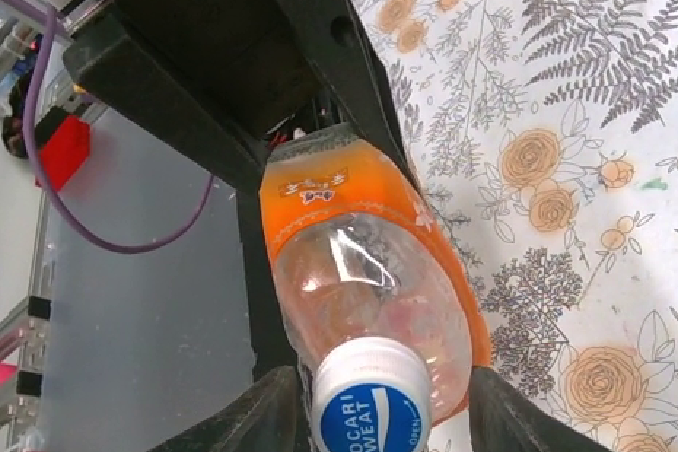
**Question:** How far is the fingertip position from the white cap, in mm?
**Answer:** 14 millimeters

